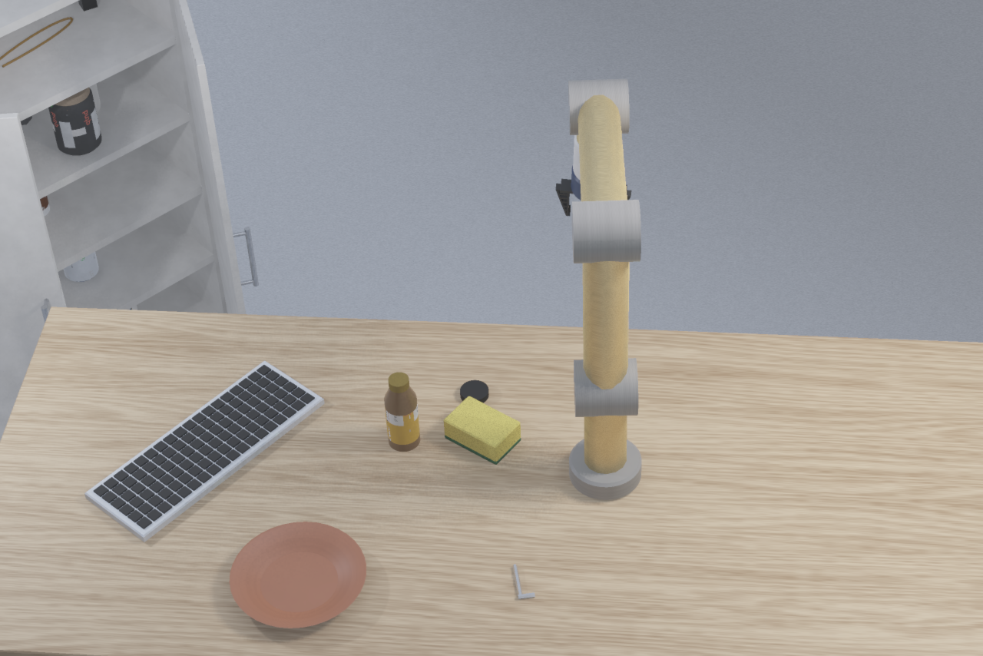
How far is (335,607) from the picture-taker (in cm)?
268.0

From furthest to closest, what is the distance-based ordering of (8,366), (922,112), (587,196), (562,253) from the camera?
(922,112), (562,253), (8,366), (587,196)

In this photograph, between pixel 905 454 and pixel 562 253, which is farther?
pixel 562 253

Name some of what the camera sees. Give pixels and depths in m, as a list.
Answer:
- bottle [402, 413]: 2.851 m
- cap [474, 390]: 2.978 m

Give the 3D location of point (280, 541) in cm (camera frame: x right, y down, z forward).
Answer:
(-29.6, 30.0, 277.1)

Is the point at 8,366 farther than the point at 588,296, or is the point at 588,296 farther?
the point at 8,366

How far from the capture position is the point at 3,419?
3797 mm

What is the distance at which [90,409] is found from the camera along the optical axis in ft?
9.821

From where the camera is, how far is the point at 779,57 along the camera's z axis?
4.966 meters

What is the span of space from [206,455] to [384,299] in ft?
4.910

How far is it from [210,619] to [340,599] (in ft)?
0.586

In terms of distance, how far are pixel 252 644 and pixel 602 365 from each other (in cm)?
60.3

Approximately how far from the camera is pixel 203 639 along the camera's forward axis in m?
2.666

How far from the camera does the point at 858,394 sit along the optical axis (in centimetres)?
295.8

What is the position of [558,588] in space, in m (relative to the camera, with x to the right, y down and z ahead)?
(0.092, 0.356, 2.709)

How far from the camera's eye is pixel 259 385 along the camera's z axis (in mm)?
2997

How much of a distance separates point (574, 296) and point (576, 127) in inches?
58.65

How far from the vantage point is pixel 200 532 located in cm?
280.6
